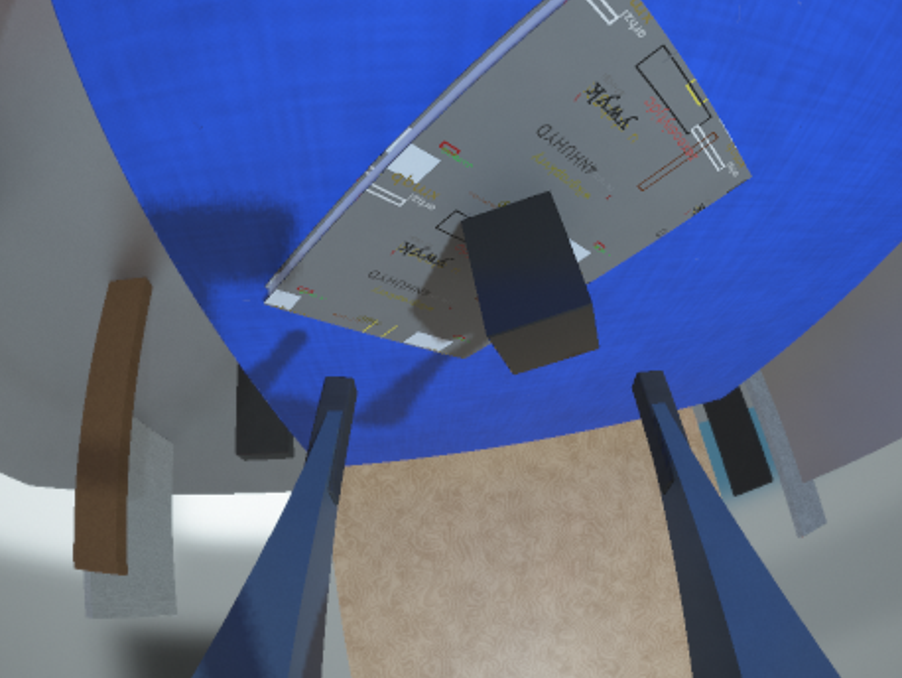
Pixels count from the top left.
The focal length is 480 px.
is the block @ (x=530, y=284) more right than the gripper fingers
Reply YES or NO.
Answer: YES
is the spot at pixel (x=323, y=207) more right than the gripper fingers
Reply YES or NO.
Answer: NO
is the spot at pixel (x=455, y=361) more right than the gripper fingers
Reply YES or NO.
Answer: NO
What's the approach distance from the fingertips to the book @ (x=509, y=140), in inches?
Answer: 2.2
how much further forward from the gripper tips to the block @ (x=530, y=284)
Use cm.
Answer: 3.0
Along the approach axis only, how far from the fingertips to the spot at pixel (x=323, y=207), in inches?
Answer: 2.5
